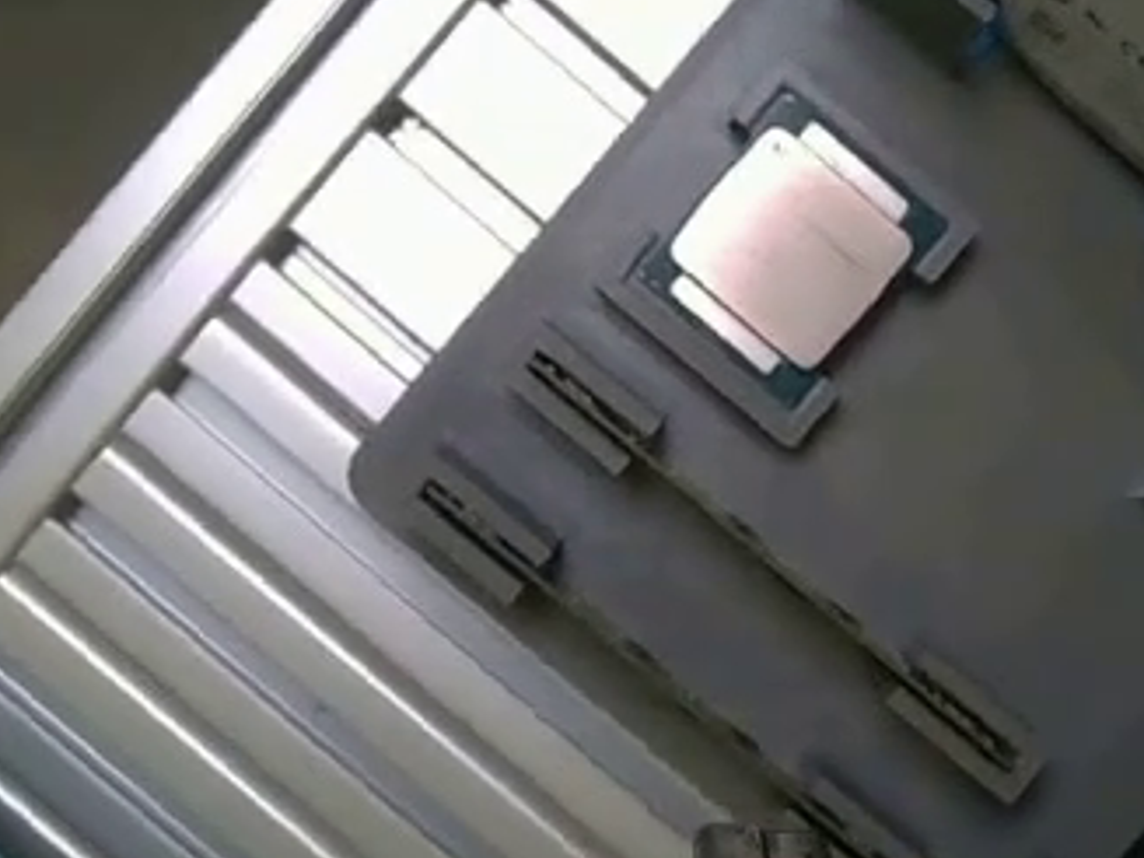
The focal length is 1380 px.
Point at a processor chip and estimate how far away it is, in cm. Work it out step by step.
Position in the image: (781, 243)
Edges: (717, 184), (866, 312)
Apparent span = √((866 − 717)² + (312 − 184)²) = 196 px
Real span ≈ 4.3 cm
Distance from the camera = focal length × real span ÷ apparent span = 1380 × 4.3 ÷ 196 = 30.3 cm
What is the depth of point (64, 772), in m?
0.33
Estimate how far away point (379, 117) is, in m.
0.33
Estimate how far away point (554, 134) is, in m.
0.32
